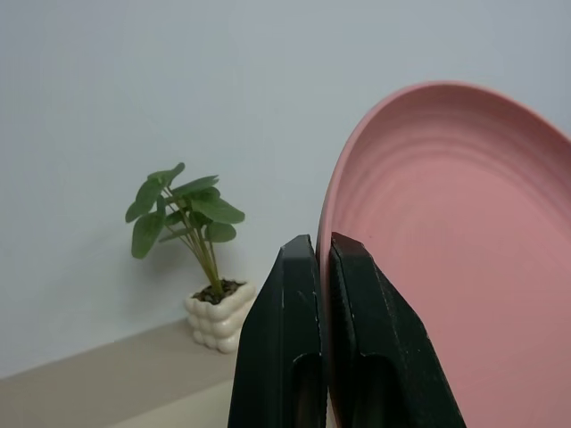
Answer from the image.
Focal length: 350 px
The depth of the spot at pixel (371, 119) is 126 millimeters.
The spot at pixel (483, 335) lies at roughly 130 millimeters from the camera.
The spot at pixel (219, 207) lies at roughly 530 millimeters from the camera.
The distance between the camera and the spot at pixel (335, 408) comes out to 76 millimeters.
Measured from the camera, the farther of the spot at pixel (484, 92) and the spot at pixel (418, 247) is the spot at pixel (484, 92).
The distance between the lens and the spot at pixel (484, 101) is 159 millimeters.
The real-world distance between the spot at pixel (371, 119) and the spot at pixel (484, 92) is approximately 69 millimeters.
